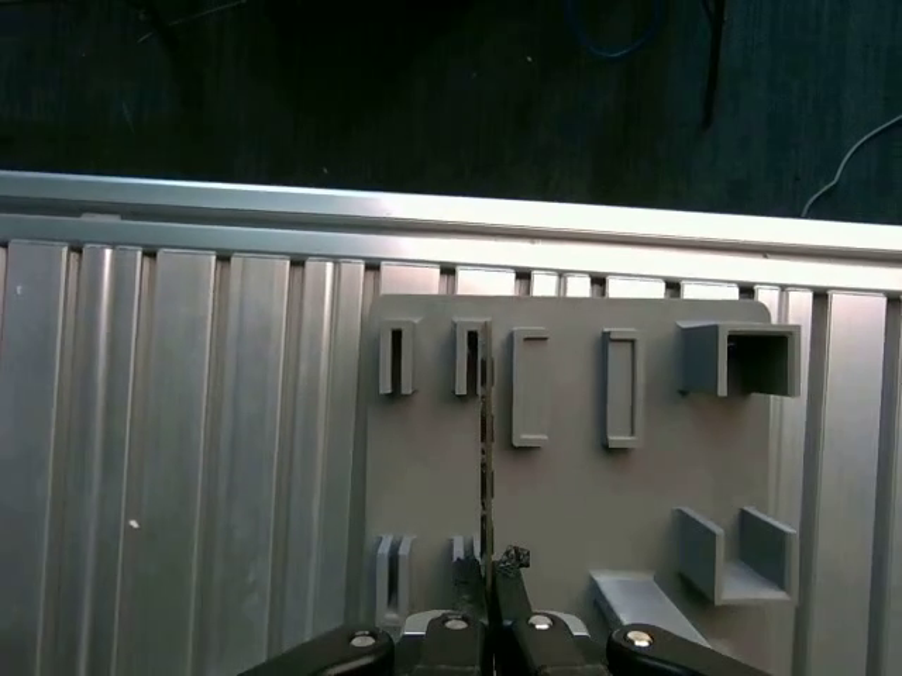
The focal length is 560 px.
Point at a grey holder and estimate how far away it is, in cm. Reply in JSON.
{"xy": [758, 576], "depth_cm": 26.5}
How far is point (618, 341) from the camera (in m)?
0.28
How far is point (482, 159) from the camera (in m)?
1.12
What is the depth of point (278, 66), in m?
1.13
